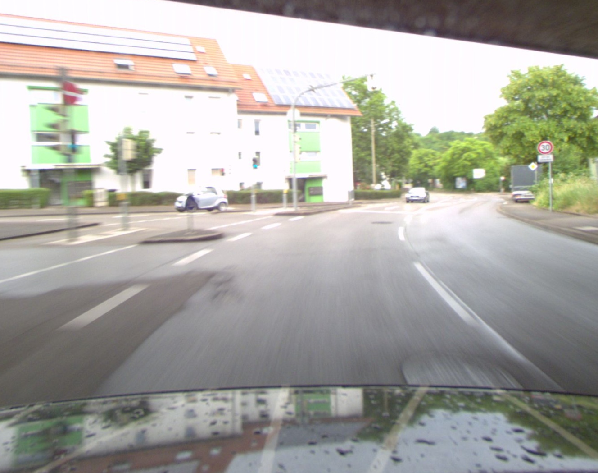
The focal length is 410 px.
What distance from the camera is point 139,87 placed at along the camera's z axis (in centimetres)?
2726

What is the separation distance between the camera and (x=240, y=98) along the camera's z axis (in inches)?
1367

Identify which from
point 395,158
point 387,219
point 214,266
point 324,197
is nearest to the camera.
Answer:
point 214,266

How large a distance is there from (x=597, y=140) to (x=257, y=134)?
32502mm

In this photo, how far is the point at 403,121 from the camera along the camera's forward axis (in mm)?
52614

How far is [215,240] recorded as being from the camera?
10.5 metres

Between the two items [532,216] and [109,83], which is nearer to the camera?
[532,216]

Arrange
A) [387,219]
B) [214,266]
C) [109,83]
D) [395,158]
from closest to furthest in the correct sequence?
[214,266]
[387,219]
[109,83]
[395,158]

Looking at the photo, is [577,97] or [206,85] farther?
[577,97]

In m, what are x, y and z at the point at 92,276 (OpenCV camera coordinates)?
(-3.54, 0.66, 7.05)

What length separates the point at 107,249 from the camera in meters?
9.57

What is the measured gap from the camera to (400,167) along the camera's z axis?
5405 centimetres

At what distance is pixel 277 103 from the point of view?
35883 millimetres

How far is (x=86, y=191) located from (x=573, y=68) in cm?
4378

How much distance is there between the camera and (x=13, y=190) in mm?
22026

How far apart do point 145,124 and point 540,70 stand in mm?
40280

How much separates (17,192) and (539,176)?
126 feet

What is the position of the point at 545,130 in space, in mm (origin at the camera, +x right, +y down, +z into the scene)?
(23221, -10087, 38626)

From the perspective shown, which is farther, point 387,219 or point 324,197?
point 324,197

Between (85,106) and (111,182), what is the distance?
5.26 metres

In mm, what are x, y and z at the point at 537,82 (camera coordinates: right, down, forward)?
(23387, -15226, 39498)

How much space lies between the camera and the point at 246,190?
35.5 m

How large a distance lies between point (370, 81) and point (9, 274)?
14.7 metres
